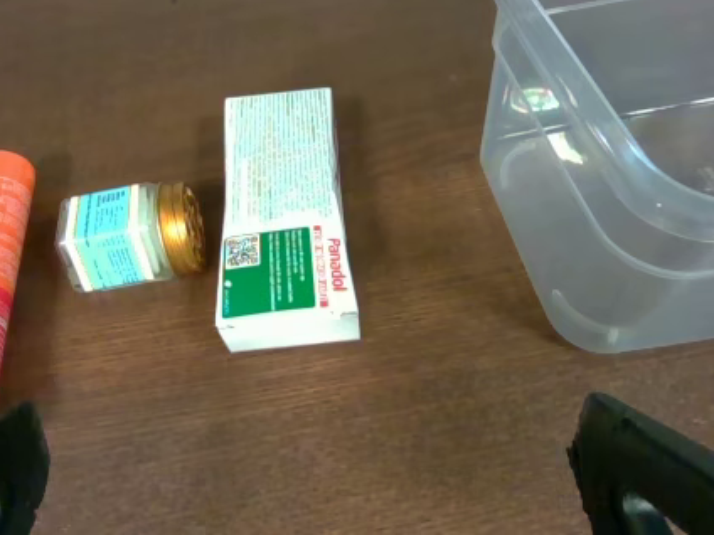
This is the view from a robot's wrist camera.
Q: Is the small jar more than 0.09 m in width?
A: No.
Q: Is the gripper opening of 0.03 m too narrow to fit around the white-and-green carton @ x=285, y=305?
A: Yes.
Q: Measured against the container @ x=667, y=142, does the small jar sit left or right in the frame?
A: Left.
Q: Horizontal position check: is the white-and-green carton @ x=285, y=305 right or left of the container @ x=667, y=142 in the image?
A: Left.
